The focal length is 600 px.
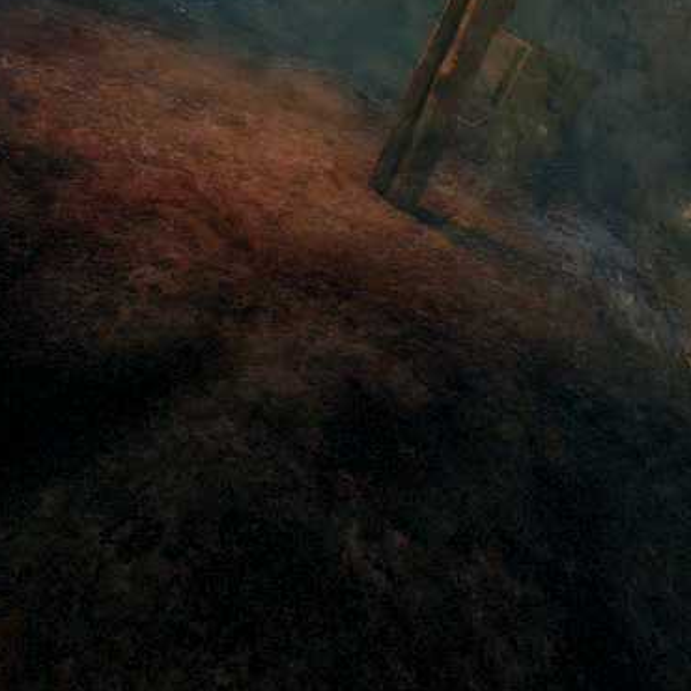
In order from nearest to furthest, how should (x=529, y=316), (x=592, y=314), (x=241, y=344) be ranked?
(x=241, y=344)
(x=529, y=316)
(x=592, y=314)

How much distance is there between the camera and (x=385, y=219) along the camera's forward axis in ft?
18.2

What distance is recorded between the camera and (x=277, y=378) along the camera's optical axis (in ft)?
10.9

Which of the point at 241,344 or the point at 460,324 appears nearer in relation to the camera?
the point at 241,344

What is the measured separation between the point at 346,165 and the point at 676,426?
3.88 metres

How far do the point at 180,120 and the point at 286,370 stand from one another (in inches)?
132

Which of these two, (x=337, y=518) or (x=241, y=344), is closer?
(x=337, y=518)

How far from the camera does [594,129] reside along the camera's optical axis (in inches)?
422

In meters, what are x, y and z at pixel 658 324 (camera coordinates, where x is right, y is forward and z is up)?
(3.30, 6.21, 0.25)

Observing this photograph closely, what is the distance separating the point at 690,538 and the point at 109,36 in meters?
7.03

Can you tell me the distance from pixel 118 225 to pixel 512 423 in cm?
282

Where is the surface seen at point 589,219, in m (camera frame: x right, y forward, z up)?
(3.44, 8.12, 1.79)

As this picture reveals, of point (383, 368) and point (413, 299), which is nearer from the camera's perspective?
point (383, 368)

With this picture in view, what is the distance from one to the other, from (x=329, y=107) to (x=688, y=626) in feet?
22.1

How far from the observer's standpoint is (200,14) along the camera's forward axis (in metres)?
9.11

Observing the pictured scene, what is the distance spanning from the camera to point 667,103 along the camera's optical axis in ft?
30.8

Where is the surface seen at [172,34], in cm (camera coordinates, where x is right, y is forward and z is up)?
(-238, 773, 428)

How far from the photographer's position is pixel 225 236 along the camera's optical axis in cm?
427

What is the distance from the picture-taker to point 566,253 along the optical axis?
261 inches

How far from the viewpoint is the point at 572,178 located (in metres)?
9.96

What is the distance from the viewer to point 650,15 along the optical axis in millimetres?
9566

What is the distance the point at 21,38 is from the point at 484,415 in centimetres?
552

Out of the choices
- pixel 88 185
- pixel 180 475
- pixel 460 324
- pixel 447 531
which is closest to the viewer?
pixel 180 475
